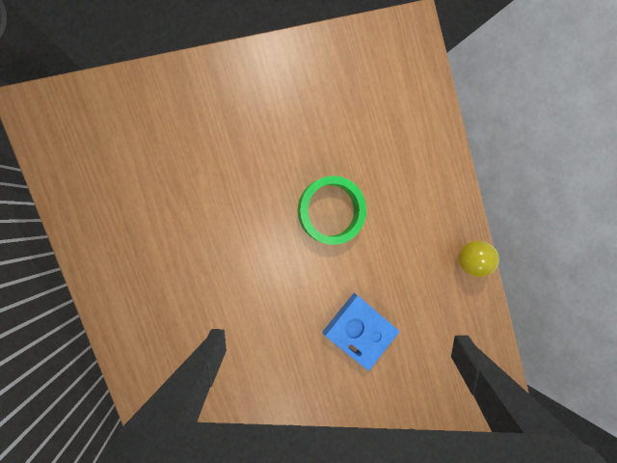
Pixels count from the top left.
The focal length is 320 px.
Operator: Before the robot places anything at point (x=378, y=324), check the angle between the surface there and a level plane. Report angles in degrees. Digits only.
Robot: 0
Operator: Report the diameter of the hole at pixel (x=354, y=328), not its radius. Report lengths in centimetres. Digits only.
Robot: 3
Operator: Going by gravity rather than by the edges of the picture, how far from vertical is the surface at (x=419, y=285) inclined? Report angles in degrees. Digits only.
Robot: 90
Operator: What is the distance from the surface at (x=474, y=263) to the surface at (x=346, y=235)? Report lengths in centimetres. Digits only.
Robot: 20
